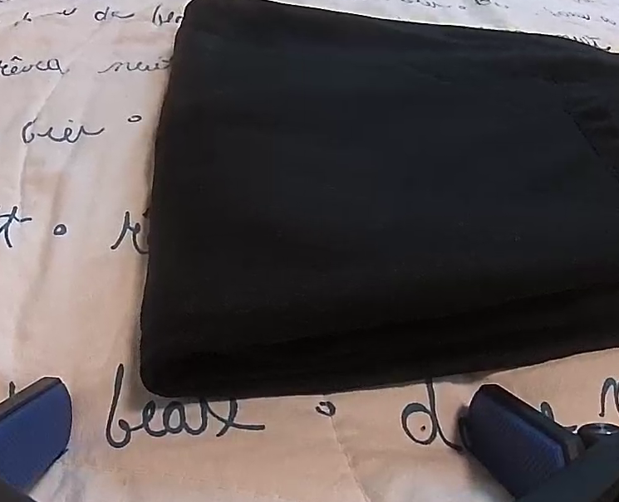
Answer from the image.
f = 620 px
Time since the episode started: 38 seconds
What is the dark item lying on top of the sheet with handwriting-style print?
A folded black garment
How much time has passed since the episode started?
38 seconds have passed since the episode started.
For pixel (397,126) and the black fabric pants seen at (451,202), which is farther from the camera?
Pixel (397,126) is more distant.
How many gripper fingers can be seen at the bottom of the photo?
Two fingers
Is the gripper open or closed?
The gripper is open.
